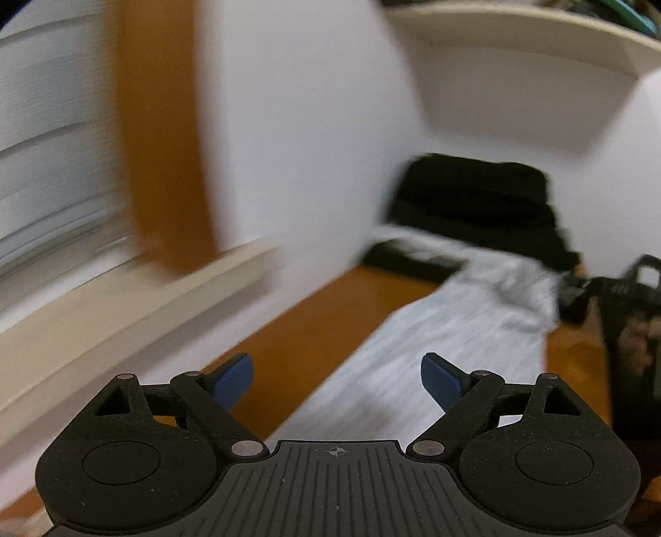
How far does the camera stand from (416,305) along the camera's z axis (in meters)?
0.359

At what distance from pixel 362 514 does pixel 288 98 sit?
33.6 cm

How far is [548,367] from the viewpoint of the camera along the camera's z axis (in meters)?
0.254

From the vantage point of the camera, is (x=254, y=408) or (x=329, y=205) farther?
(x=329, y=205)

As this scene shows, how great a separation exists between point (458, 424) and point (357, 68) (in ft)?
1.419

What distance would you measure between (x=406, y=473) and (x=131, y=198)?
272 millimetres

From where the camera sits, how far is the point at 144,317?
18.0 cm

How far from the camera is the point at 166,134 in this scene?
18.1 cm

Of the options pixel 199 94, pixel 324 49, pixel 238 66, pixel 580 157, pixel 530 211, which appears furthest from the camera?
pixel 580 157

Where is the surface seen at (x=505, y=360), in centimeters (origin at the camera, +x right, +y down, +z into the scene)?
(16.8, 7.8, 27.1)

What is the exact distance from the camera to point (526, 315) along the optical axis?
31.8cm

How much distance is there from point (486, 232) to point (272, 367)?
36.2cm

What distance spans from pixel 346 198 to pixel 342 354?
213 mm

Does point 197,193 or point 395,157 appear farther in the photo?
point 395,157

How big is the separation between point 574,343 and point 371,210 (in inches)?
13.53

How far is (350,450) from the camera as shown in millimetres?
60

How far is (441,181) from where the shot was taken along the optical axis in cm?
46.7

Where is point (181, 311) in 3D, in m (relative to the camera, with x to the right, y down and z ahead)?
(-0.115, 0.022, 0.207)

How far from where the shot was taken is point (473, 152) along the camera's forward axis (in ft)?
2.032

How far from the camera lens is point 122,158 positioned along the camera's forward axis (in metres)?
0.194

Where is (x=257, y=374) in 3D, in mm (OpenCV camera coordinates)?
(-76, 88, 278)

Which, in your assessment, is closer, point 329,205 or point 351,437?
point 351,437

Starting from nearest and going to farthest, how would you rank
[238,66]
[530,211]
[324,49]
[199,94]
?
[199,94] < [238,66] < [324,49] < [530,211]
